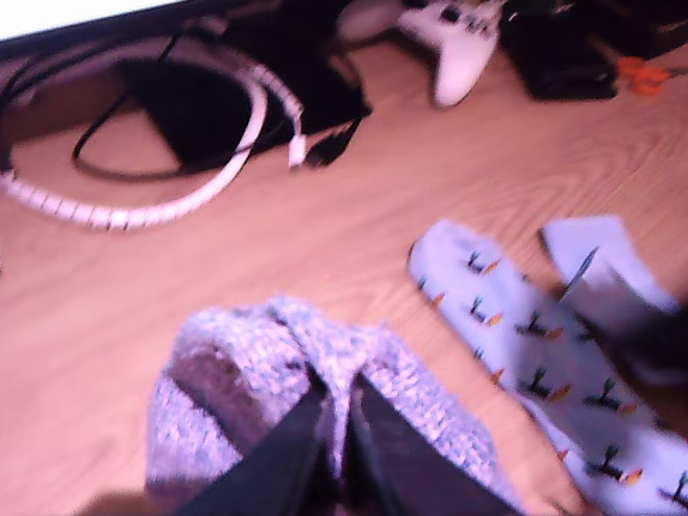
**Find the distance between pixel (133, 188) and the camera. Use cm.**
The distance between the lens and pixel (133, 188) is 47.8 centimeters.

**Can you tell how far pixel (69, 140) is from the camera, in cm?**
From the lens, pixel (69, 140) is about 49.9 centimeters away.

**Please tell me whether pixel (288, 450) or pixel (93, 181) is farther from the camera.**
Between pixel (93, 181) and pixel (288, 450), the one that lies farther from the camera is pixel (93, 181).

